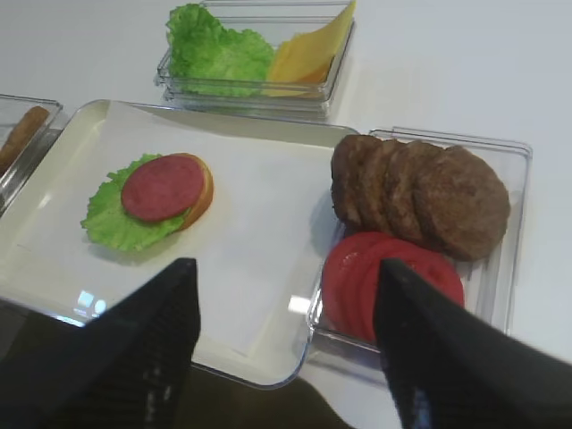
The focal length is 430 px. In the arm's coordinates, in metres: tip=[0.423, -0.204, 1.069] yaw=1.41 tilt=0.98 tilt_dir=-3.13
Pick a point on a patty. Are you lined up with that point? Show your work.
Patty: pixel (459, 194)
Where the gripper would land if it went straight down: (369, 411)
Error right in the picture ≈ 0.090 m
Error up in the picture ≈ 0.147 m
Picture right, in the arm's axes = (cos(yaw), sin(yaw)) = (cos(1.41), sin(1.41)) = (0.160, 0.987)
Picture up, in the arm's axes = (-sin(yaw), cos(yaw)) = (-0.987, 0.160)
Move = error right × picture right + error up × picture up = 0.090 × (0.160, 0.987) + 0.147 × (-0.987, 0.160) = (-0.131, 0.112) m
Goal = tip + move = (0.423, -0.204) + (-0.131, 0.112) = (0.292, -0.092) m
Length of the move = √((-0.131)² + 0.112²) = 0.172 m
Lined up (within 0.02 m)? 0.172 ≥ 0.02, so no
